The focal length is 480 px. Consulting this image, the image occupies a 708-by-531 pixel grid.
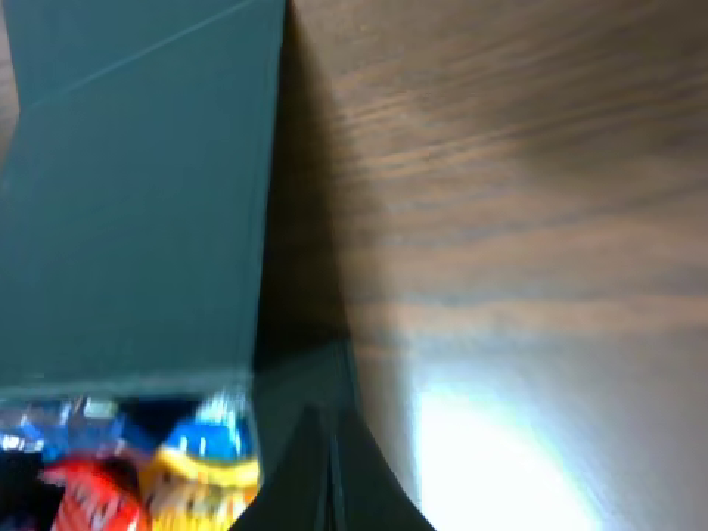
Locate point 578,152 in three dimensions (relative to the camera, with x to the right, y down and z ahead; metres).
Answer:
(0.084, -0.042, 0.185)

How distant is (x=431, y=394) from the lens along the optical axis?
211 millimetres

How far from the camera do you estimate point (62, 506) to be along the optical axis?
228 mm

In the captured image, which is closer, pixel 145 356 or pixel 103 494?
pixel 145 356

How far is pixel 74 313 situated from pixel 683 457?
23.9cm

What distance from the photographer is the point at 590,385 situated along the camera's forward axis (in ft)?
0.617

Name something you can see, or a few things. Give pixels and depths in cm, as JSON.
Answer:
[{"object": "container", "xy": [121, 220], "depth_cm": 20.0}, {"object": "bags", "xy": [103, 499], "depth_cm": 20.8}]

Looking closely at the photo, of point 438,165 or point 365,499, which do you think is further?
point 438,165

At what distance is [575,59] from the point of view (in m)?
0.183

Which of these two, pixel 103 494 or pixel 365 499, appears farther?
pixel 103 494

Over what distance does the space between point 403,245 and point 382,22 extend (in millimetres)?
97

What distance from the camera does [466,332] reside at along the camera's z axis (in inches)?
8.00

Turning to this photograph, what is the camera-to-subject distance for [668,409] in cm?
18.0

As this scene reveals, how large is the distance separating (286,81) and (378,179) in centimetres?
6.7

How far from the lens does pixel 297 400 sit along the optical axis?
17.0 cm

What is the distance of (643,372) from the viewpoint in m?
0.182

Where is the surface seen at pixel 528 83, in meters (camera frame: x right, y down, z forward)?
(0.068, -0.071, 0.189)

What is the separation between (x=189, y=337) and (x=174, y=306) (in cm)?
1.5
